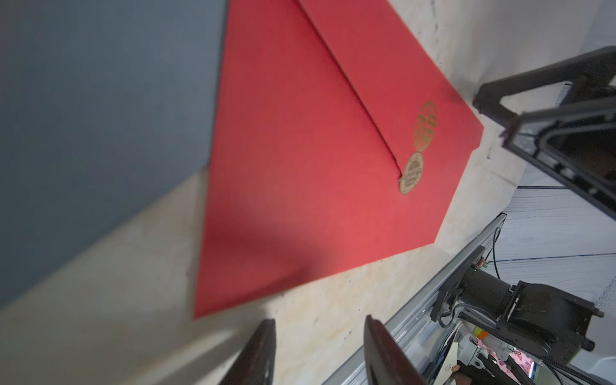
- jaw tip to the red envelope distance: 88 millimeters
